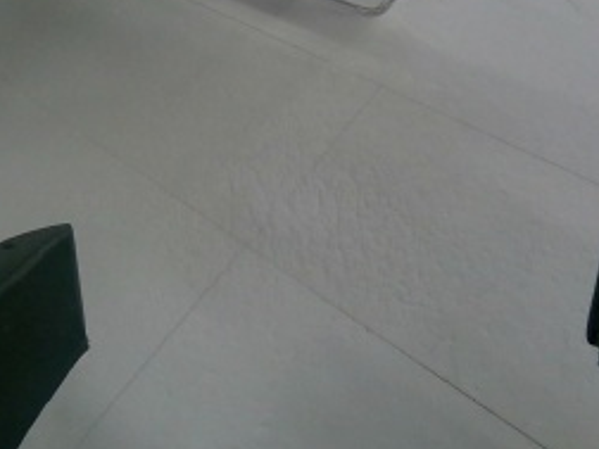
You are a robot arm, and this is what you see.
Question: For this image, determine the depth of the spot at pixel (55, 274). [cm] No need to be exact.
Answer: 8 centimeters

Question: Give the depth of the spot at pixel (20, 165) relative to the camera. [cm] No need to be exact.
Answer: 23 centimeters

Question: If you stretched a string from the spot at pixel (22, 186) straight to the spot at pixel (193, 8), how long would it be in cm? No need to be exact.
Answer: 12 centimeters

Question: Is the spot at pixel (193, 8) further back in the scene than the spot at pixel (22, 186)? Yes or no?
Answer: yes

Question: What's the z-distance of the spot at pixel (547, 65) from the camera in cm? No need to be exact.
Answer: 22 centimeters

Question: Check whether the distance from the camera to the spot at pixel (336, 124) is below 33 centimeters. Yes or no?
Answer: yes

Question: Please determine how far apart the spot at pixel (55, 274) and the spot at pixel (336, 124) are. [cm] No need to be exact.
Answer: 15 centimeters

